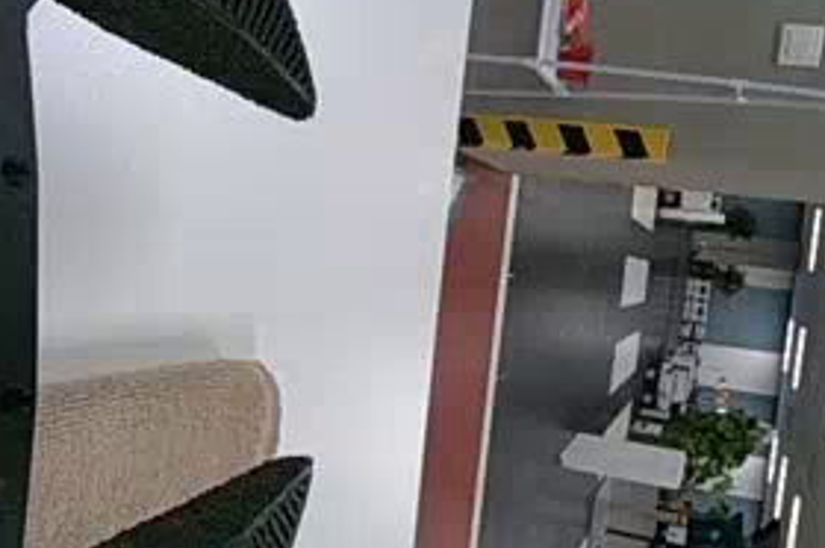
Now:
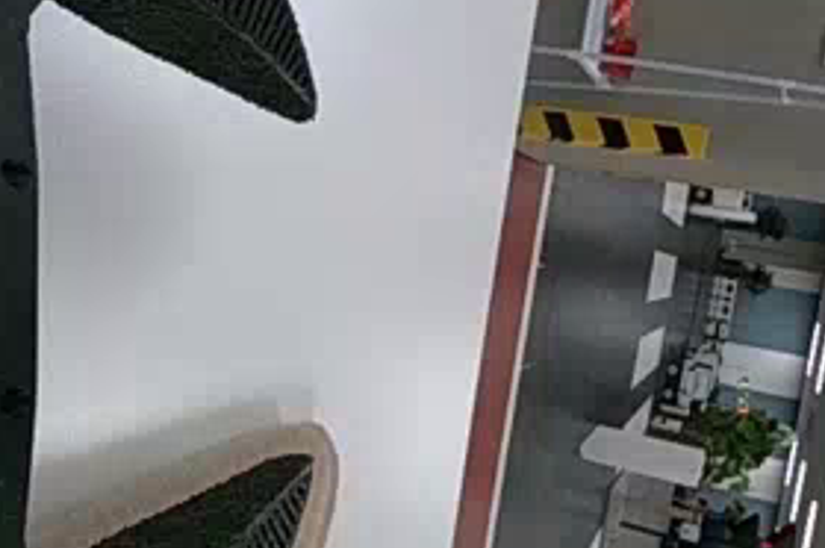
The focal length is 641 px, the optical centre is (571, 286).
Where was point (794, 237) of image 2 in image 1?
[763, 236]
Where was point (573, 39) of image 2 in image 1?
[527, 47]
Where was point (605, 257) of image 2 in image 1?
[576, 265]
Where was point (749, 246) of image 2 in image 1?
[720, 246]
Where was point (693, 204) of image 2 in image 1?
[663, 208]
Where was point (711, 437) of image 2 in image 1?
[692, 438]
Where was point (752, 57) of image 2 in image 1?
[707, 59]
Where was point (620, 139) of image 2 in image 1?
[581, 145]
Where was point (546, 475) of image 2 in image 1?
[527, 486]
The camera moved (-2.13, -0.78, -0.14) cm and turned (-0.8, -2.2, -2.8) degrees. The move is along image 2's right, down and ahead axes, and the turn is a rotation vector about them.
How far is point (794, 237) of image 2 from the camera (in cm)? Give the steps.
Match in image 1: (763, 236)
Lens distortion: small
Corrected for the turn = (763, 236) rotated by (0.8, 2.2, 2.8) degrees = (793, 236)
Parallax in x = 793 - 794 = -1 px, too small to triangulate
Estimated depth ≈ 1341.9 cm
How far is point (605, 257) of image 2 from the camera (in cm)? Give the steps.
Match in image 1: (576, 265)
Lens distortion: small
Corrected for the turn = (576, 265) rotated by (0.8, 2.2, 2.8) degrees = (602, 257)
Parallax in x = 602 - 605 = -3 px, too small to triangulate
Estimated depth ≈ 456.0 cm
